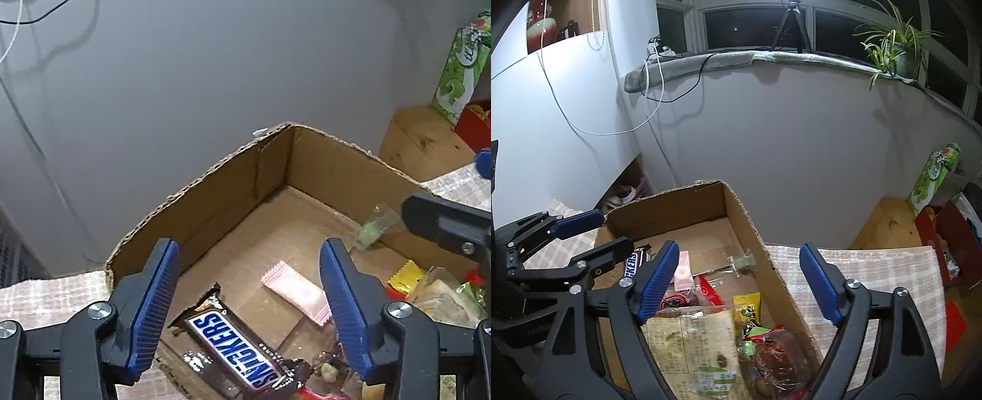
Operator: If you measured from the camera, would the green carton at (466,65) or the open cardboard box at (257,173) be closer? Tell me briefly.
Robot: That would be the open cardboard box.
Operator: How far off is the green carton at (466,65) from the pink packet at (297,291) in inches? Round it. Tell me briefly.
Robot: I get 30 inches.
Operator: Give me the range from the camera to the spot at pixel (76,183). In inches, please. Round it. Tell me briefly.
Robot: It's roughly 24 inches from the lens.
